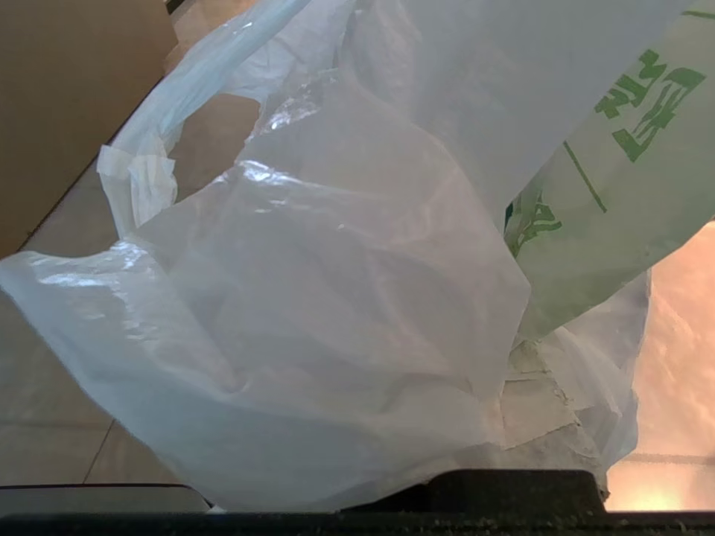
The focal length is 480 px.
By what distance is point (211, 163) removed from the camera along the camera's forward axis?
1294mm

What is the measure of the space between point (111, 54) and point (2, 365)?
3.055ft

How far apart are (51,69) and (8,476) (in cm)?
92.6

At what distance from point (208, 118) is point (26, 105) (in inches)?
17.41

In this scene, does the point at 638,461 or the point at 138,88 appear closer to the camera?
the point at 638,461

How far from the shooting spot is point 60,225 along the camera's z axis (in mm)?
1192

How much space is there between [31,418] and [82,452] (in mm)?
128

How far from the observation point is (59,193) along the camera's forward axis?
1242mm

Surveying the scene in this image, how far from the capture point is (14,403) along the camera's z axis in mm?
870

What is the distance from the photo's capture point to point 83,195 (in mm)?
1265

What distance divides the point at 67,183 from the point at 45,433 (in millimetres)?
692

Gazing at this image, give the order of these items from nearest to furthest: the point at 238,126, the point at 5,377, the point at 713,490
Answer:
the point at 713,490 < the point at 5,377 < the point at 238,126

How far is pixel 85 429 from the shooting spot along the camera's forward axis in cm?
82.2

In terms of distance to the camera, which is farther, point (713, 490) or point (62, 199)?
point (62, 199)

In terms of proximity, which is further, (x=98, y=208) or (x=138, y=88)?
(x=138, y=88)

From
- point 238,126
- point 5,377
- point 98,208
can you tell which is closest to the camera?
point 5,377

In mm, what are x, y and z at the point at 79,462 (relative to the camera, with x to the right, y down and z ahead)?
(-430, 303, 782)

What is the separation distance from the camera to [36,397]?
0.872 m

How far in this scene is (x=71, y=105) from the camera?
1279 millimetres

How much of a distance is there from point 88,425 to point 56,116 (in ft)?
2.639

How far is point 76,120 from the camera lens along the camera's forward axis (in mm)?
1296

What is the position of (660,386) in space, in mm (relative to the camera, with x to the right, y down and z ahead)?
(498, 196, 750)

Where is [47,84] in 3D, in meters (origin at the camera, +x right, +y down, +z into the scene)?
(-0.733, -0.436, 1.204)
